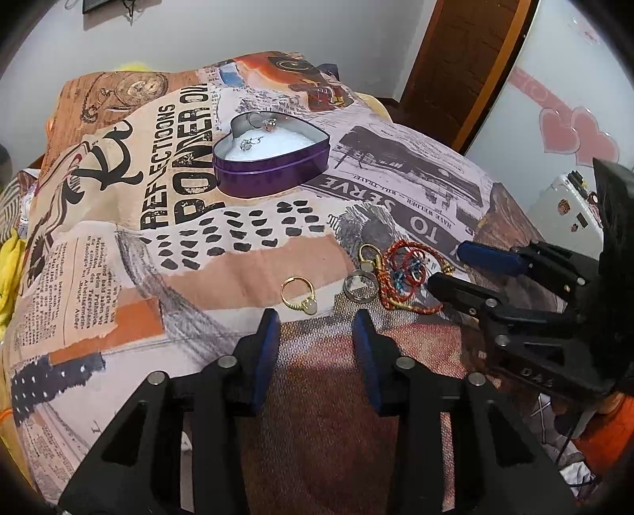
Operator: camera to the surface at column 371, row 83 distance pls
[m] A rough figure will do.
Robot: ~1.65 metres
Operator: Tell me how far it is between the surface at column 360, row 155 and the surface at column 383, row 189. [m] A rough figure will do.
Robot: ~0.06 metres
Operator: How much distance separates the camera from the surface at column 360, row 155 (m)? A rough figure will do.
Robot: ~0.24 metres
Operator: Compute the norm of the vector from the surface at column 371, row 83 to the surface at column 440, row 110. [m] A rough figure will do.
Robot: ~0.61 metres
